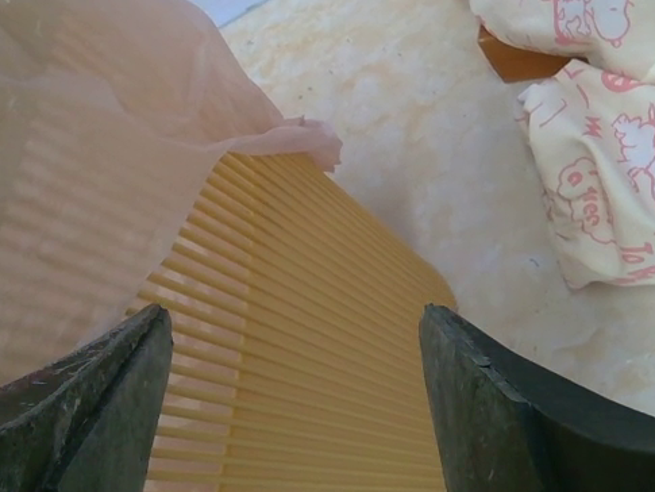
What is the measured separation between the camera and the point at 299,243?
8.46 inches

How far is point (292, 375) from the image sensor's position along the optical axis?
7.77 inches

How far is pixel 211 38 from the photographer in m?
0.20

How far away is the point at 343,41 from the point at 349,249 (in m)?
0.32

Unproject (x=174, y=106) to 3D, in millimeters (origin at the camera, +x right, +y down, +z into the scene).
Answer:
(-44, -40, 166)

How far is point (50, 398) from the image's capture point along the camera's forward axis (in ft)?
0.28

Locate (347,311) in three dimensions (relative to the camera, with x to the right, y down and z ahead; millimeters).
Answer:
(8, 26, 236)

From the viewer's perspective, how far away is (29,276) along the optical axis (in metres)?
0.12

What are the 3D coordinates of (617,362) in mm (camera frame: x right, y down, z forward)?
(146, 59, 297)

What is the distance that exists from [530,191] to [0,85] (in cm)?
30.6

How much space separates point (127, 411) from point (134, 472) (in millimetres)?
15

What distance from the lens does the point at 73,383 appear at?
90 millimetres

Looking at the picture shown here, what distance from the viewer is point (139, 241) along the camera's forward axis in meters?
0.15

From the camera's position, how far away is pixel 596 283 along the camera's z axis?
1.038 ft

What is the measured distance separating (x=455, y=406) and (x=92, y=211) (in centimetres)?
9.2

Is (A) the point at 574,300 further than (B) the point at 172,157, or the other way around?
(A) the point at 574,300

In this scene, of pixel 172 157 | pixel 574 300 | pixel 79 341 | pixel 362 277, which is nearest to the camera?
pixel 79 341

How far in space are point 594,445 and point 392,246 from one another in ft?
0.76

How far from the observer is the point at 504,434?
0.09 meters

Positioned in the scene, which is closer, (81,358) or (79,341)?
(81,358)

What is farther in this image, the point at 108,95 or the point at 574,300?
the point at 574,300

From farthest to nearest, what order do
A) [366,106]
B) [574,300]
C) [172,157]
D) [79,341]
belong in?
[366,106] > [574,300] > [172,157] > [79,341]

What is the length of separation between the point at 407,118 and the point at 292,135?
0.24 meters
